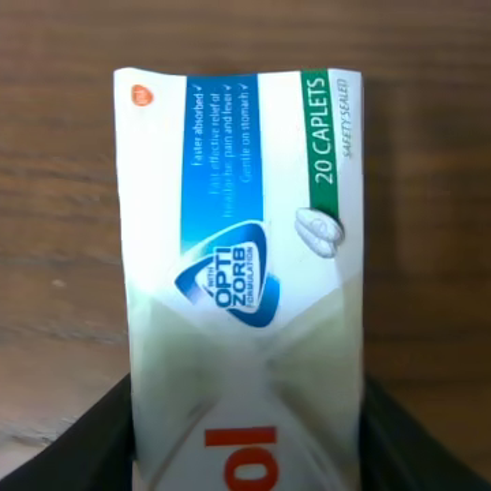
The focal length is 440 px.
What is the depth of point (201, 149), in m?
0.08
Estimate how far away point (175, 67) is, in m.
0.12
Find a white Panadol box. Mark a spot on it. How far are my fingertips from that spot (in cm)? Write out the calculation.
Where the fingertips would meet: pixel (247, 406), depth ≈ 9.5 cm
White Panadol box: pixel (239, 145), depth ≈ 7.9 cm
Forward = object depth - fingertip depth = 7.9 - 9.5 = -1.6 cm
Right of the fingertips ≈ -0.1 cm
Down from the fingertips ≈ -5.2 cm
Total distance = √(forward² + right² + down²) = √((-1.6)² + (-0.1)² + (-5.2)²) = 5.4 cm
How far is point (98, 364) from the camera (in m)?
0.11
